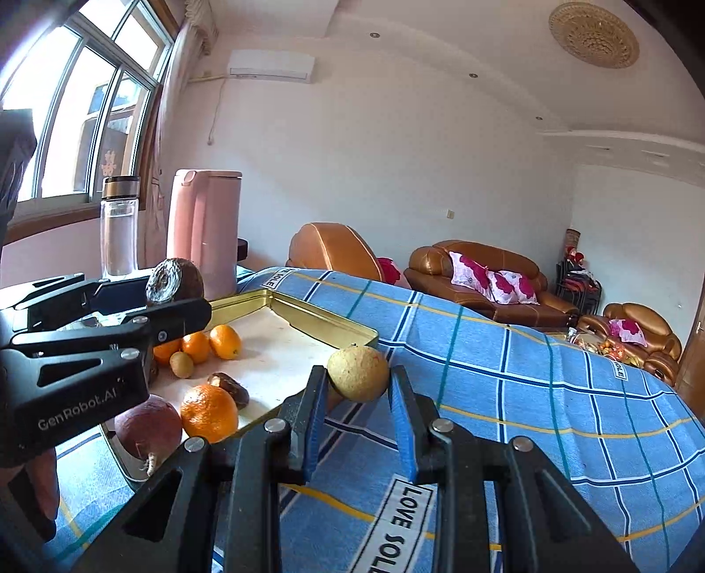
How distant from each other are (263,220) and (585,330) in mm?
3556

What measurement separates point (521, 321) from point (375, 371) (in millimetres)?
2596

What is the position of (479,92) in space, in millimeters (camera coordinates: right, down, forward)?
(1490, -2536, 2256)

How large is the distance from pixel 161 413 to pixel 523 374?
39.0cm

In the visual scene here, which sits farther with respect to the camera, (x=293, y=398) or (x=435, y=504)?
(x=435, y=504)

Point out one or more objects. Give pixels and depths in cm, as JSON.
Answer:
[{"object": "chestnut", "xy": [174, 275], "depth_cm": 12.5}, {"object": "small yellow round fruit", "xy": [358, 373], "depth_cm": 10.9}]

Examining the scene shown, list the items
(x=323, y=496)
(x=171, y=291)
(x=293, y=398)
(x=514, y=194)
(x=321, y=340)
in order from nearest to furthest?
(x=293, y=398) → (x=171, y=291) → (x=323, y=496) → (x=321, y=340) → (x=514, y=194)

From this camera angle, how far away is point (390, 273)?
80.74 inches

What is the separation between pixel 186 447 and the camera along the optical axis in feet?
0.20

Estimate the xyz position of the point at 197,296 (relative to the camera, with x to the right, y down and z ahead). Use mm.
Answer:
(-88, -4, 133)

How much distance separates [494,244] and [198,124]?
11.523 ft

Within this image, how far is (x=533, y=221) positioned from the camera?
305.1cm

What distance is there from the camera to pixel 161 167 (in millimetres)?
1660

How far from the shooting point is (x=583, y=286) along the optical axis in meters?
2.67

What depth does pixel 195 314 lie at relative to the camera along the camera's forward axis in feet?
0.40

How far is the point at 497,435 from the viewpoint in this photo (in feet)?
0.75

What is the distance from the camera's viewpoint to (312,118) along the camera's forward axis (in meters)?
2.06

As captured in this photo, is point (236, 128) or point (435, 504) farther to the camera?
point (236, 128)
